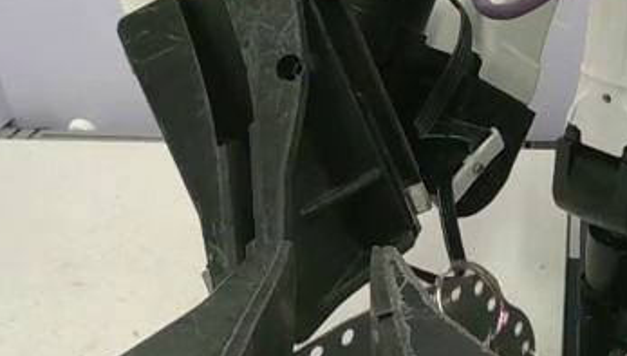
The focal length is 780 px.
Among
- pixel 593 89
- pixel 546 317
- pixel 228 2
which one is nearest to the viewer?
pixel 228 2

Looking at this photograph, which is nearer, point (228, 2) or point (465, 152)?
point (228, 2)

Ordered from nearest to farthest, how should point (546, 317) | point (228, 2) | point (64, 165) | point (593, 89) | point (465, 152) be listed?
point (228, 2)
point (465, 152)
point (593, 89)
point (546, 317)
point (64, 165)

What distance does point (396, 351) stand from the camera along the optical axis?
0.092m

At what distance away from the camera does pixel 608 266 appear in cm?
55.5

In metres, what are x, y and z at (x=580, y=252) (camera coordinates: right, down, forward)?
(0.213, 0.059, 0.609)

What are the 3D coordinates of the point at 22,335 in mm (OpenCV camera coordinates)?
(-244, 132, 672)

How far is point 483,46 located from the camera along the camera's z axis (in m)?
0.355

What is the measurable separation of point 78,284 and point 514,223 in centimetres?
40.0

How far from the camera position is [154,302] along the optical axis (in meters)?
0.684

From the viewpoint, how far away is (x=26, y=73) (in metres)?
1.054

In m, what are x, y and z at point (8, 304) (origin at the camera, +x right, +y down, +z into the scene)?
(-0.271, 0.113, 0.713)

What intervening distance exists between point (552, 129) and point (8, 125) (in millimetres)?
727

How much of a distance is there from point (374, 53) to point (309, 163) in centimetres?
10.7

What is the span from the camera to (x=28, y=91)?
42.14 inches

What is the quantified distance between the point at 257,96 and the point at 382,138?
1.98 inches

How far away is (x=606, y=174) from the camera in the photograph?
1.657ft

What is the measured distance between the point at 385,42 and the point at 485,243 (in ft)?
1.341

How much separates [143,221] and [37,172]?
0.205 metres

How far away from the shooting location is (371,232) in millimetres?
233

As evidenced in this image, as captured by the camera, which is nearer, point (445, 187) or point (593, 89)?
point (445, 187)

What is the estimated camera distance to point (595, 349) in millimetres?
550
